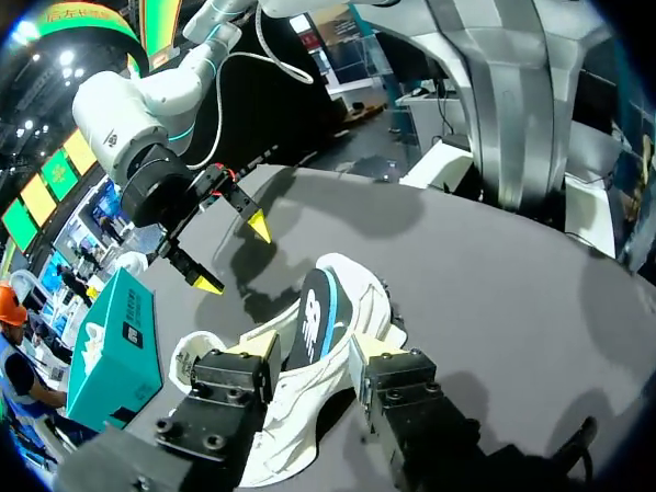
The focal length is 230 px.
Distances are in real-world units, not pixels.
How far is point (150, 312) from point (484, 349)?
27.57 inches

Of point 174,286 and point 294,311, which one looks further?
point 174,286

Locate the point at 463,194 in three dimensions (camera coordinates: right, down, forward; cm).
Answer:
(48.7, -18.6, 71.9)

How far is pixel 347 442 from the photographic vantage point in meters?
0.173

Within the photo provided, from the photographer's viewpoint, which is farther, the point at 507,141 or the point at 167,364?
the point at 507,141

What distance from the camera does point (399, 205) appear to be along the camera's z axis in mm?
391

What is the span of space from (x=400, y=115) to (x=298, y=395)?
272.0 centimetres

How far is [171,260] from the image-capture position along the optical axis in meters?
0.241

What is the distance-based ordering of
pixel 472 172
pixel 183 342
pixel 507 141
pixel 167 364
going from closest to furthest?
pixel 183 342 → pixel 167 364 → pixel 507 141 → pixel 472 172

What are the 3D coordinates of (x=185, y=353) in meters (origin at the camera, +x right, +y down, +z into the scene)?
(-0.100, 0.076, 0.129)

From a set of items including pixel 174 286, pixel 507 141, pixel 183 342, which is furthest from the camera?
pixel 174 286

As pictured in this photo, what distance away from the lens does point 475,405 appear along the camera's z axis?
0.487ft

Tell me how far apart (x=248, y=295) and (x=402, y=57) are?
1197 millimetres

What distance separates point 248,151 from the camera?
7.405 ft

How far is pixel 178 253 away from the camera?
0.242m

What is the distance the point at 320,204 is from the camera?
49.4 centimetres

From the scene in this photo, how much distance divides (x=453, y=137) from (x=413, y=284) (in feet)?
3.062

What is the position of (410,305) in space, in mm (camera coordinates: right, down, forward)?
(99, 71, 260)

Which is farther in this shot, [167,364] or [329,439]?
[167,364]

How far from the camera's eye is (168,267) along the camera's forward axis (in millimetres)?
628

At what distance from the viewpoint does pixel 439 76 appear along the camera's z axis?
731 mm

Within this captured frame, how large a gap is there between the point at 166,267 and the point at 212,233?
0.218m

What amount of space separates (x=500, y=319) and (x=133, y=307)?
697 millimetres
